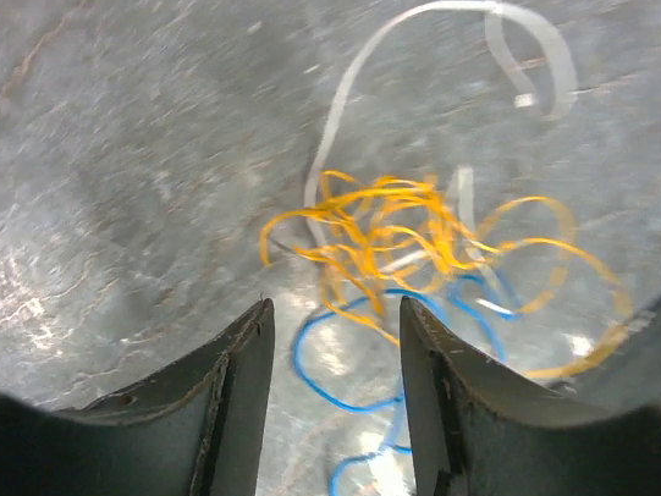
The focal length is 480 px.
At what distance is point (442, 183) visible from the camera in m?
0.219

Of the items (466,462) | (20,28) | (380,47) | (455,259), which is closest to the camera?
(466,462)

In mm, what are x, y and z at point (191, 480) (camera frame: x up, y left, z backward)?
(-34, 21, -70)

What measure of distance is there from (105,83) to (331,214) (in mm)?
93

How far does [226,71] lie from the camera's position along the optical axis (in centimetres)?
17.6

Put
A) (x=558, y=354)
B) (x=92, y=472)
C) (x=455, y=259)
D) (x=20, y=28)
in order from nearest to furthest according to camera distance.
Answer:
(x=92, y=472)
(x=20, y=28)
(x=455, y=259)
(x=558, y=354)

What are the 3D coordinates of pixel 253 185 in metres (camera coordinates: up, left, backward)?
(0.024, 0.029, -0.184)

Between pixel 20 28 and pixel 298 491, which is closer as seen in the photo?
pixel 20 28

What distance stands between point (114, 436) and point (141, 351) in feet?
0.444

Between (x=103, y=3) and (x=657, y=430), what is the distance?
18.4cm

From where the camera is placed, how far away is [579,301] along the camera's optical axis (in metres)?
0.264

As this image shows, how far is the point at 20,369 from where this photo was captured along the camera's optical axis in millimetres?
158

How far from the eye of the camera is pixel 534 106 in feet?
0.778

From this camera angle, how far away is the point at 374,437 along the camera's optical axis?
8.52 inches

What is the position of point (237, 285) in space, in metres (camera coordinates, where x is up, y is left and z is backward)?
(-0.014, 0.036, -0.185)

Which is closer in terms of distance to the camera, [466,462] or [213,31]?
[466,462]

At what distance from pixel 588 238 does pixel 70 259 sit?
252 mm

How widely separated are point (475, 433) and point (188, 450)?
0.136 feet

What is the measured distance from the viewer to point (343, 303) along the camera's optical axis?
204mm

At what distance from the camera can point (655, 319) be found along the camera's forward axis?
293 millimetres

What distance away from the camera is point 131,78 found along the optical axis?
0.164 metres

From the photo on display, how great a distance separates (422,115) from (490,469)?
0.572ft

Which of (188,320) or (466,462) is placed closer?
(466,462)
